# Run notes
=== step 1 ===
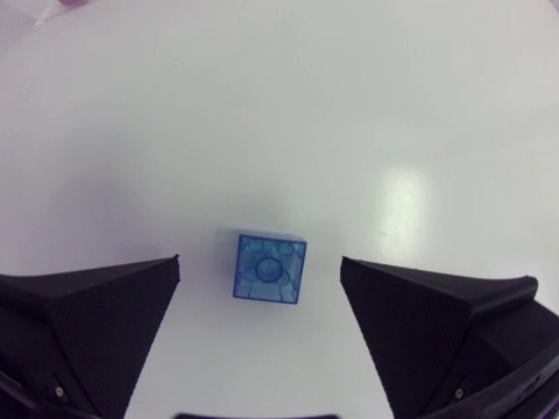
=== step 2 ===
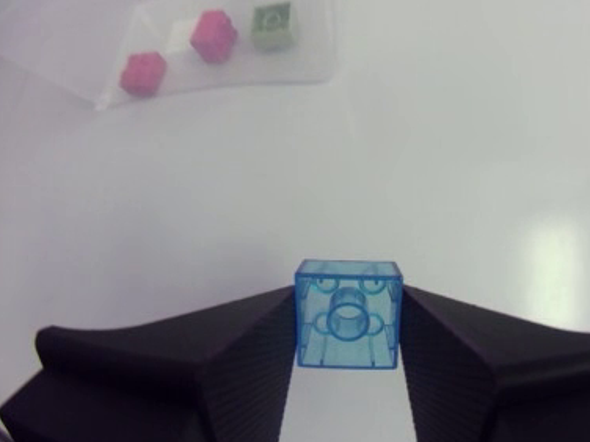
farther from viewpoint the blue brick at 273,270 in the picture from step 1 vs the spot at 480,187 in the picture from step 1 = The spot at 480,187 in the picture from step 1
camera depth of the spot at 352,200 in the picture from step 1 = 0.15 meters
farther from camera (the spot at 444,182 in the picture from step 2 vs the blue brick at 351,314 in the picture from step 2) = The spot at 444,182 in the picture from step 2
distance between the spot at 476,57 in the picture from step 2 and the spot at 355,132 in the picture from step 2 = 0.11 meters
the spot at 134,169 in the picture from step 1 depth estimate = 0.14 meters
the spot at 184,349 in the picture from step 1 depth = 0.14 meters
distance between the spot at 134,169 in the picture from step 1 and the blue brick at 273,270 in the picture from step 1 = 0.10 meters
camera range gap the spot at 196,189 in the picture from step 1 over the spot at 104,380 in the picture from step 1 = 0.09 meters
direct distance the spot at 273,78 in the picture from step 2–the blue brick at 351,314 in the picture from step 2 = 0.21 meters
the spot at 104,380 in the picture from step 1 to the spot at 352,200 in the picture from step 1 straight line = 0.14 meters
